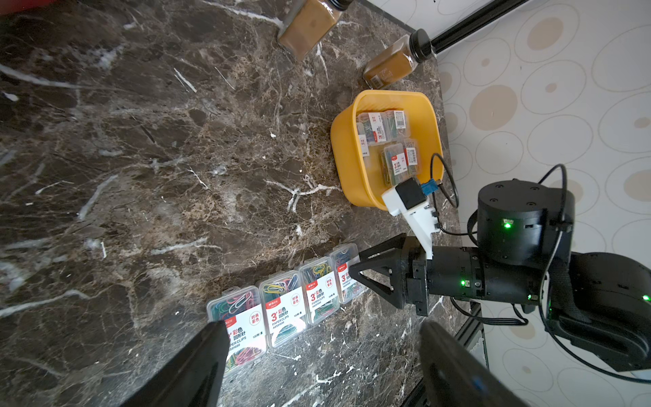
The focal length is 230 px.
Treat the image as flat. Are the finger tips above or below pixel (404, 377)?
Above.
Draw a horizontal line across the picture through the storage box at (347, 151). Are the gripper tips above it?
No.
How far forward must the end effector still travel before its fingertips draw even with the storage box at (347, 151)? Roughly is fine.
About 26 cm.
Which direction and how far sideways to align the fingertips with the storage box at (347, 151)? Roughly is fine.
Right 3 cm.
